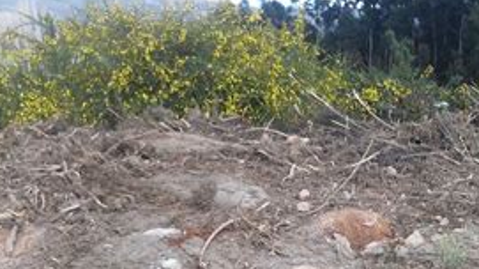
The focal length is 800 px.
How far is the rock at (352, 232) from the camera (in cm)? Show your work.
Edges: (318, 225), (393, 234)
Real size ≈ 30.4 cm
Size in pixels = √((393 − 318)² + (234 − 225)²) = 76 px
Depth = focal length × real size / size in pixels = 800 × 30.4 / 76 = 320.0 cm
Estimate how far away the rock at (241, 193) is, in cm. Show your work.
Edges: (215, 188), (268, 199)
Real size ≈ 22.8 cm
Size in pixels = √((268 − 215)² + (199 − 188)²) = 54 px
Depth = focal length × real size / size in pixels = 800 × 22.8 / 54 = 337.8 cm
